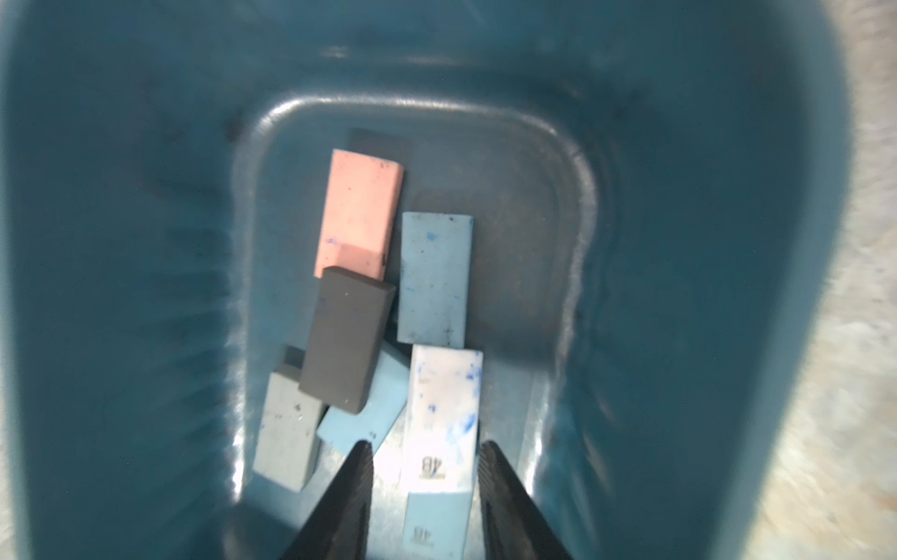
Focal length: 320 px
Tapping the dark teal storage box @ (630, 135) on its left edge sends it which way, away from the centre or toward the centre of the image? Away from the centre
Was the camera aimed too far right to have the dark teal storage box @ (630, 135) centred? No
